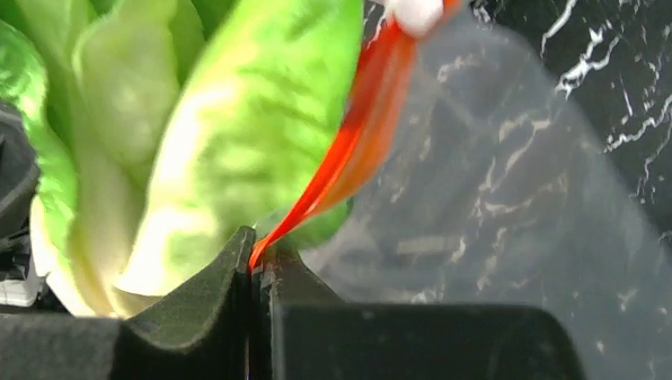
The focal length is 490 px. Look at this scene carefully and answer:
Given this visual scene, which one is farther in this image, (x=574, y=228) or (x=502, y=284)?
(x=502, y=284)

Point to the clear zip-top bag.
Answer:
[527,241]

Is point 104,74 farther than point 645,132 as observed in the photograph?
No

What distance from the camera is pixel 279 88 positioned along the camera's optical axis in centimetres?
12.7

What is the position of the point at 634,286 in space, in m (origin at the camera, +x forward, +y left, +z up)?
(0.316, -0.179, -0.059)

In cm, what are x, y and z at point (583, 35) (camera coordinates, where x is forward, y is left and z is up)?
(38.2, -18.4, 11.6)

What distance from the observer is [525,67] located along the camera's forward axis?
418 millimetres

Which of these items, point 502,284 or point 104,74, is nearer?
point 104,74

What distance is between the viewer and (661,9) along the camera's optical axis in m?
0.340

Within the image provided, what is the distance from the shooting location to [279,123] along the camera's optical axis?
129mm

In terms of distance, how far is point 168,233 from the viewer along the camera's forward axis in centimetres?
12.6

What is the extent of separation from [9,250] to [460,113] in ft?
1.282

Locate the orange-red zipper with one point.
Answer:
(357, 127)

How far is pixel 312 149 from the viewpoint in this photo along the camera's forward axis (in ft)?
0.435

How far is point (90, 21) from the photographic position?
0.413ft

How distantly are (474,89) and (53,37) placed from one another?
1.296ft

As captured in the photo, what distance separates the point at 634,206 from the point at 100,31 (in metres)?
0.326

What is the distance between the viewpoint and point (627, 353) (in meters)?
0.311

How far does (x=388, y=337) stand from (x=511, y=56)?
443mm
